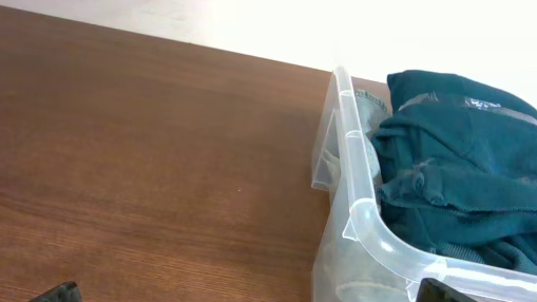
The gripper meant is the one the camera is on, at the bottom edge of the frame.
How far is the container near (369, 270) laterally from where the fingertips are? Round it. right by 5 centimeters
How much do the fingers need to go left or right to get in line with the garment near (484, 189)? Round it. right by 14 centimeters
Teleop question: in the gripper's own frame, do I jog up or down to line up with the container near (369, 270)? down
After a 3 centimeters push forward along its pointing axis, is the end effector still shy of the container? yes
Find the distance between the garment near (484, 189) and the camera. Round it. 20 centimeters
